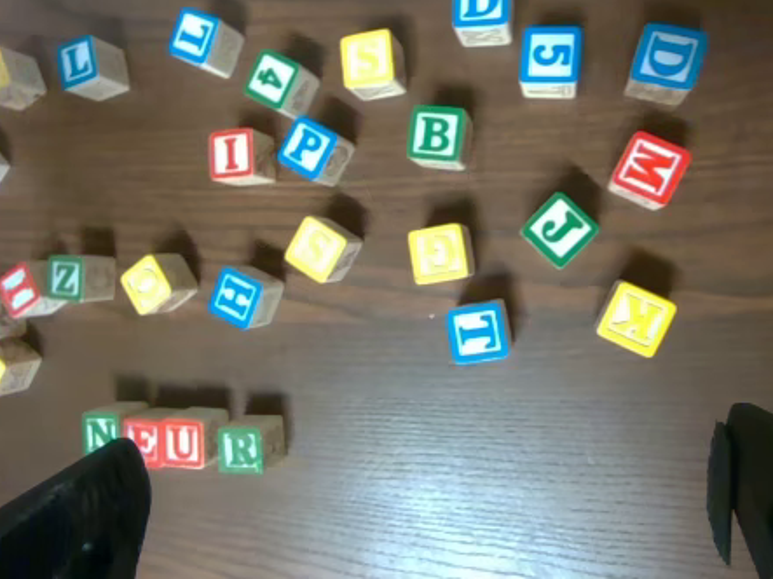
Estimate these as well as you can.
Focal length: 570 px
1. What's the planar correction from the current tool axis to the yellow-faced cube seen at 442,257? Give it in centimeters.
1.3 cm to the right; 5.6 cm down.
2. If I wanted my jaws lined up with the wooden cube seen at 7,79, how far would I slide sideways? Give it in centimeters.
28.8 cm to the left.
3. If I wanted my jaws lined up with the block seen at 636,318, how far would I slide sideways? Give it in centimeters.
11.1 cm to the right.
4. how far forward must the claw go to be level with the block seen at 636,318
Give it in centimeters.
17.8 cm.
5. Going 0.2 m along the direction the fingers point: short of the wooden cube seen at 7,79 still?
Yes.
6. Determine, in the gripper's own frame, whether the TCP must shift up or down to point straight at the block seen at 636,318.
Down.
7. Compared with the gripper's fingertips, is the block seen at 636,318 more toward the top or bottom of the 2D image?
Top.
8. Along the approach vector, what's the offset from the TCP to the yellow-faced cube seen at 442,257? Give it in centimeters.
21.4 cm.
